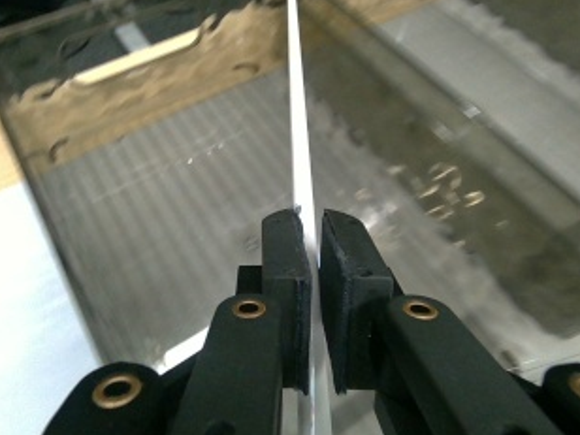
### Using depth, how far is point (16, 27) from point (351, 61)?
About 17.8 centimeters

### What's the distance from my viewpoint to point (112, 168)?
About 25.2 centimeters

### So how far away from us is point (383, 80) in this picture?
About 20.5 centimeters

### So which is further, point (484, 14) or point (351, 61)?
Point (484, 14)

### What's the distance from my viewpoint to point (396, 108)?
About 21.0 centimeters

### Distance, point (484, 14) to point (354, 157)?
About 18.1 centimeters

